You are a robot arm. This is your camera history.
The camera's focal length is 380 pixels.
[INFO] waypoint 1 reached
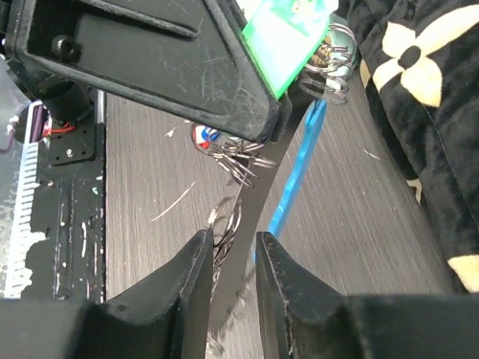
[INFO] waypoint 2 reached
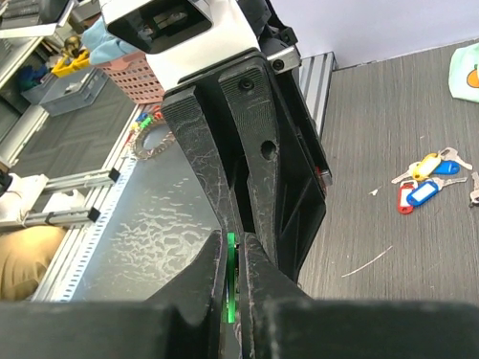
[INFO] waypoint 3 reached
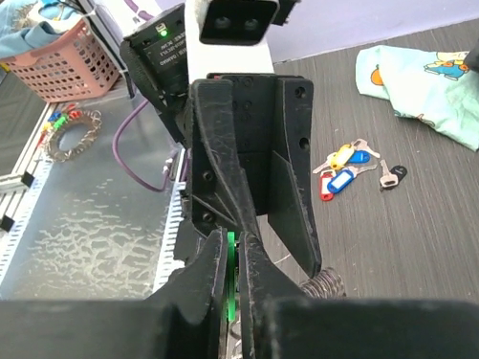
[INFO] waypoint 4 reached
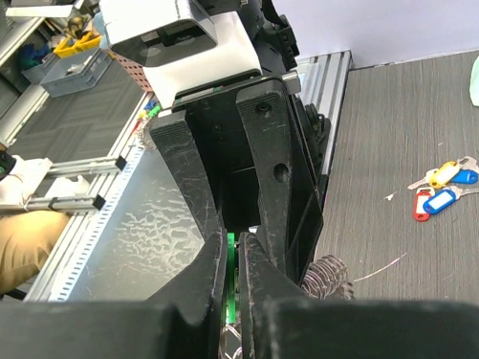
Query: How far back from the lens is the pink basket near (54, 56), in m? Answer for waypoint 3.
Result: 0.86 m
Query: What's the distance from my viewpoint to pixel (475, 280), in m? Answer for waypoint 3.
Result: 0.45 m
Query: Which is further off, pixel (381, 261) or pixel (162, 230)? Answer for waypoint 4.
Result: pixel (162, 230)
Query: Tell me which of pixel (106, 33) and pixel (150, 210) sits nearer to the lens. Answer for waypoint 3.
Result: pixel (150, 210)
